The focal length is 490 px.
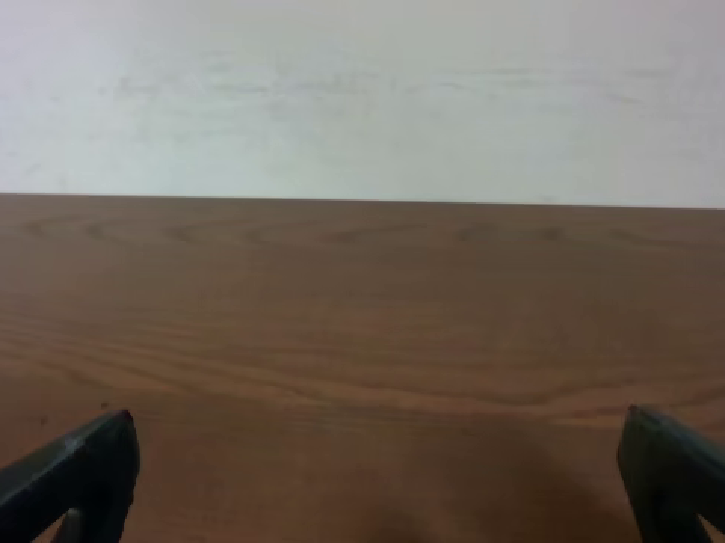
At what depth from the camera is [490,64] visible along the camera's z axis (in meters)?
0.526

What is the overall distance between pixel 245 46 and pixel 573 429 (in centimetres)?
51.7

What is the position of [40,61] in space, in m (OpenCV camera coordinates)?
(-0.405, -0.265, 0.619)

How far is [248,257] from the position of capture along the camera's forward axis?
51.3 cm

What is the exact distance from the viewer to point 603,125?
53.6 centimetres

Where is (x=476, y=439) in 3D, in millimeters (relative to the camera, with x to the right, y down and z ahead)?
(70, 104, 300)

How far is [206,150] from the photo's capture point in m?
0.639

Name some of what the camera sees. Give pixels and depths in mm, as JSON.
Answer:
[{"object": "white wall", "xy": [379, 91], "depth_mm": 562}]

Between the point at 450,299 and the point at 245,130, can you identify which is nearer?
the point at 450,299

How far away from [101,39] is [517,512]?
0.657 m

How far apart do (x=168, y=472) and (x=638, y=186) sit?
0.560 meters

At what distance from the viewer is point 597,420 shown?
0.307 metres

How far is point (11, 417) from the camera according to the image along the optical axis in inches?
13.21

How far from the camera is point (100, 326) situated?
0.422 m

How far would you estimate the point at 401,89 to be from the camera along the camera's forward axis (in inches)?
21.92

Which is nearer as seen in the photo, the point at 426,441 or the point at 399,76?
the point at 426,441

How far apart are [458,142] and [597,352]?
0.308m

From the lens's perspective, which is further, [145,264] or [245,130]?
[245,130]
